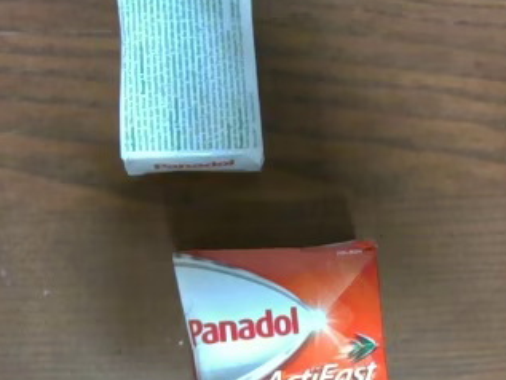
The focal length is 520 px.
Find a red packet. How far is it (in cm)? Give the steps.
Position in the image: (280, 304)
Edge pixels: (196, 379), (385, 362)
Apparent size = √((385 − 196)² + (379 − 362)²) = 190 px
Physical size ≈ 6.2 cm
Depth = focal length × physical size ÷ apparent size = 520 × 6.2 ÷ 190 = 17.0 cm
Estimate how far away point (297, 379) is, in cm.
16.7
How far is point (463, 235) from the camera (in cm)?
21.7
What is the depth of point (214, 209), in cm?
20.4
